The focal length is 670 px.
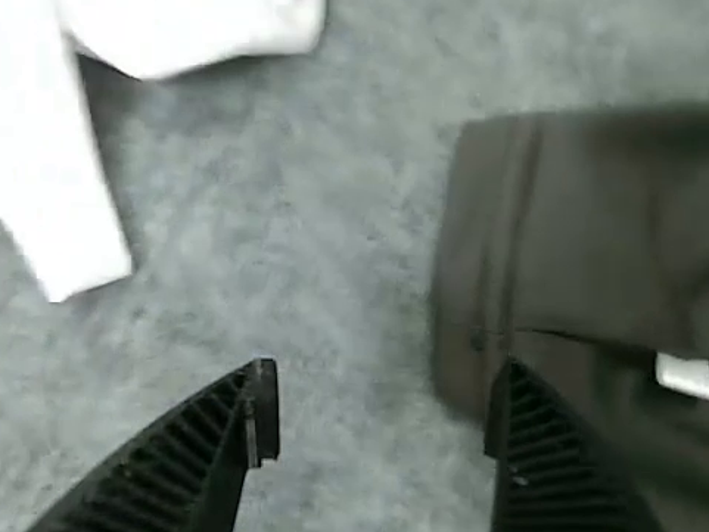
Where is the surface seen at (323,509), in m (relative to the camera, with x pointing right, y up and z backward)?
(-0.008, -0.066, -0.181)

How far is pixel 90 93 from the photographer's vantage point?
0.541 ft

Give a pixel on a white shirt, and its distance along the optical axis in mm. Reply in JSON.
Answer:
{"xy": [27, 58], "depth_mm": 149}

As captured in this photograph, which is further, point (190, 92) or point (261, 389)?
point (190, 92)

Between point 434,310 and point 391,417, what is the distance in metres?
0.03

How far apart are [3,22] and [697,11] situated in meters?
0.17

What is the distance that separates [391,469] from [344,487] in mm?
14

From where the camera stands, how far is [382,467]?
0.596ft

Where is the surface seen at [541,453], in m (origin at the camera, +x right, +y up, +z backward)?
(0.028, -0.028, -0.103)

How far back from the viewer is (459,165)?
174 millimetres

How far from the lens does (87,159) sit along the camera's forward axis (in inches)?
6.26

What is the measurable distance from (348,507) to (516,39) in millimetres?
129

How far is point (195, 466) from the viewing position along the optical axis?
0.10 m

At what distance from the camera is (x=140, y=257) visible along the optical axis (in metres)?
0.17

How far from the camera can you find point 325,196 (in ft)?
0.56

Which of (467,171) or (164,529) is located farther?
(467,171)

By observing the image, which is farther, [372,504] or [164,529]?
[372,504]

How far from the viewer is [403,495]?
18.3 centimetres
